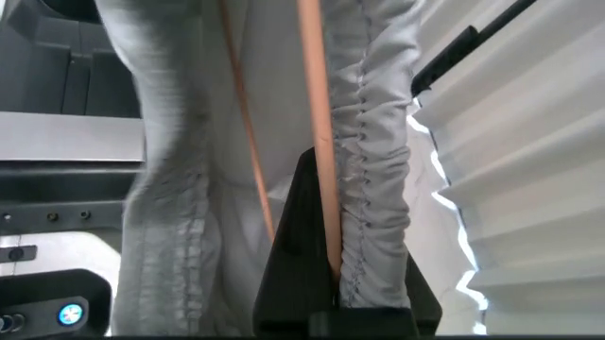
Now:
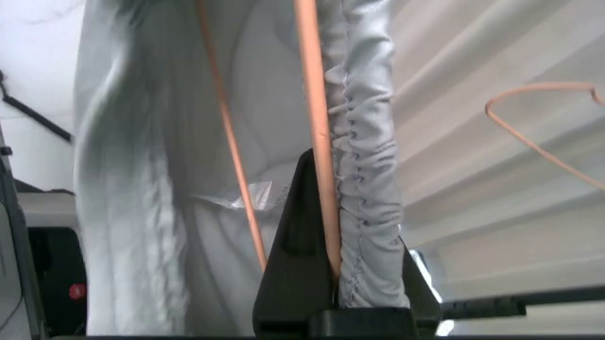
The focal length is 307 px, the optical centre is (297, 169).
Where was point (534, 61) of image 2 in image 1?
out of view
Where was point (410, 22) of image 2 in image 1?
[547, 79]
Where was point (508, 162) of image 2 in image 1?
out of view
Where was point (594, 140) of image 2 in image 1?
out of view
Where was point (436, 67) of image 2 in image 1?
[573, 135]
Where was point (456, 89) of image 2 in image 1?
[598, 164]
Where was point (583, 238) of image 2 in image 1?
out of view
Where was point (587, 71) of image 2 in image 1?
out of view
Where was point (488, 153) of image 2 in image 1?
out of view
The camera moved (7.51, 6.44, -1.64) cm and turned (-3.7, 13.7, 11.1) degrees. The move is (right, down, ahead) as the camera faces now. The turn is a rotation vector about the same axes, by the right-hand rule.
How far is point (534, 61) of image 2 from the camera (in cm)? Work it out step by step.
In image 1: out of view, so can't triangulate
Estimated depth ≈ 93.2 cm
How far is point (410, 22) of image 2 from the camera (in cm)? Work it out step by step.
In image 1: (547, 79)
Lens distortion: too large to triangulate
Estimated depth ≈ 122.2 cm
